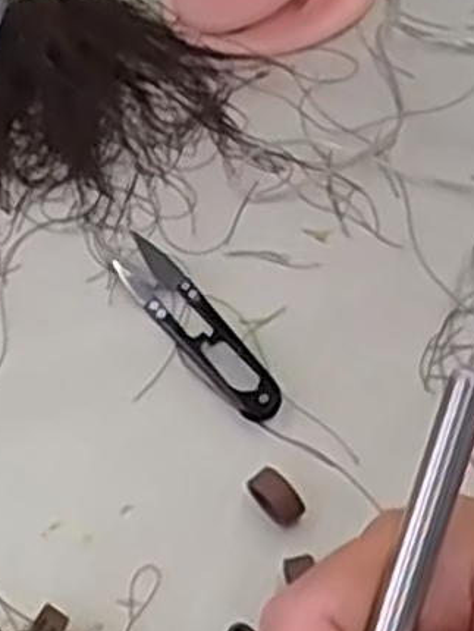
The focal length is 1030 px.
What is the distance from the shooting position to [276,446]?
0.39 meters

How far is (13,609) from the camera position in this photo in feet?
1.18

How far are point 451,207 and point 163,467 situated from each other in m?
0.17

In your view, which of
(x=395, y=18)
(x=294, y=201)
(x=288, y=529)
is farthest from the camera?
(x=395, y=18)

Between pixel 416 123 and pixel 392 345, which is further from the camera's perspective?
pixel 416 123

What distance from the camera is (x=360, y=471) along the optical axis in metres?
0.39

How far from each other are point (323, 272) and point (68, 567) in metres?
0.16

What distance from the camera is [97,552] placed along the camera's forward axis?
0.37 m

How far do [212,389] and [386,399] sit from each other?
0.07 m

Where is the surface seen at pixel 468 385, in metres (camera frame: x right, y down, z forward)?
(0.048, 0.014, 0.221)

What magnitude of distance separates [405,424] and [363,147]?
14.0 cm

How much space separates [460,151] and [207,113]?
117 mm

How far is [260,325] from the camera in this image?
41.9cm

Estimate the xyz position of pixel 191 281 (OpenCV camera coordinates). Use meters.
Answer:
(-0.019, -0.014, 0.430)

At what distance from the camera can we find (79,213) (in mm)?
460

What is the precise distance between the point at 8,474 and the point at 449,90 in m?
0.27

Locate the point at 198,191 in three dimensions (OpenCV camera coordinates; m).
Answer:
(-0.017, -0.056, 0.465)

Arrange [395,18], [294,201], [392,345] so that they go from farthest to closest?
[395,18] → [294,201] → [392,345]

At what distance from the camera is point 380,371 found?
1.346 ft

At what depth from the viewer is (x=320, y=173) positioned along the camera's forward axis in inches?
18.45

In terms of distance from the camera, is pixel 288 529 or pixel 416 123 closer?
pixel 288 529

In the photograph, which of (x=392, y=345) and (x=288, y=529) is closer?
(x=288, y=529)

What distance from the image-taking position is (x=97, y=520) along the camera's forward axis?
0.38m
